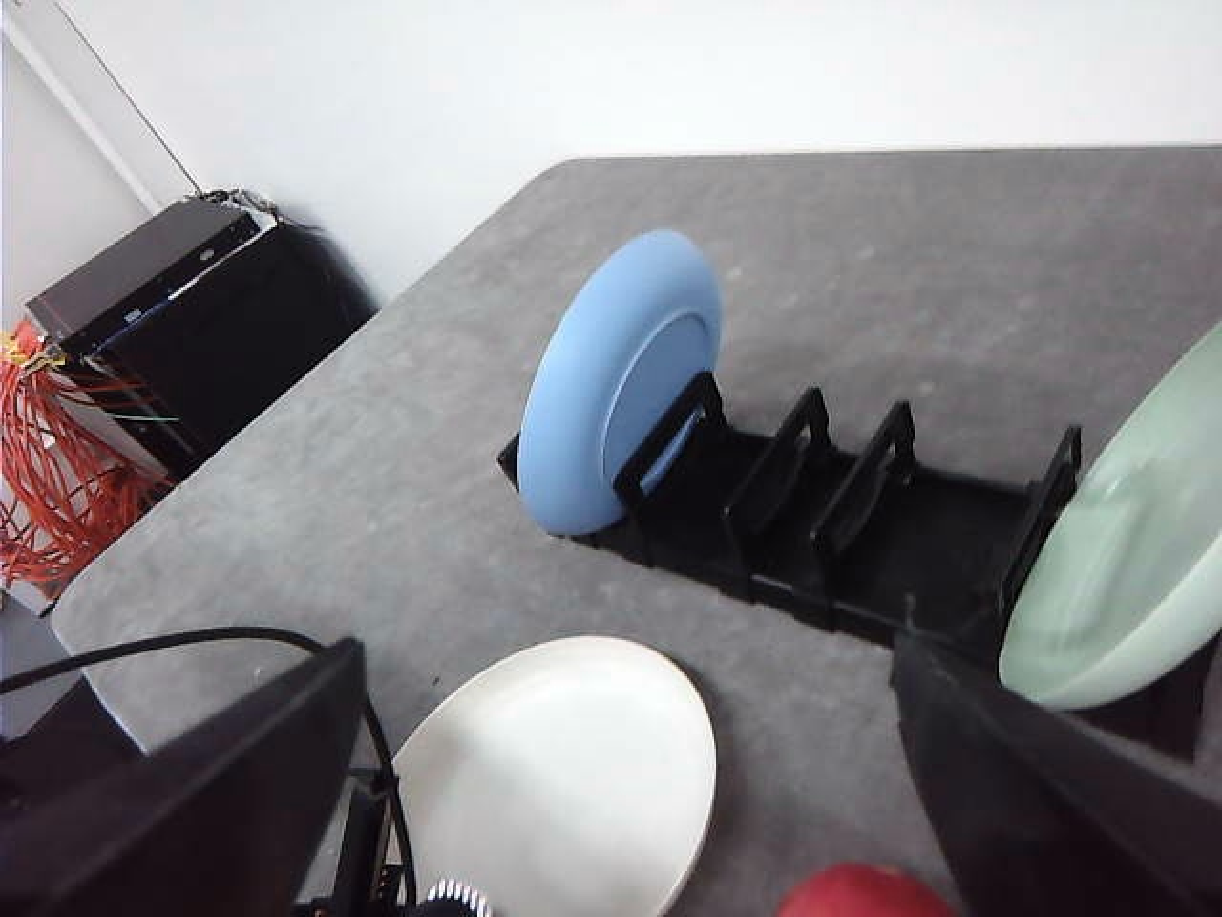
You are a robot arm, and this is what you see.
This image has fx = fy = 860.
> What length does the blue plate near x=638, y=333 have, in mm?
About 185 millimetres.
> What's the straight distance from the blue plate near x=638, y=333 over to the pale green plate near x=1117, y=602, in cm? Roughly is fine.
About 27 centimetres.
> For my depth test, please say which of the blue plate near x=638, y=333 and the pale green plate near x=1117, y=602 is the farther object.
The blue plate.
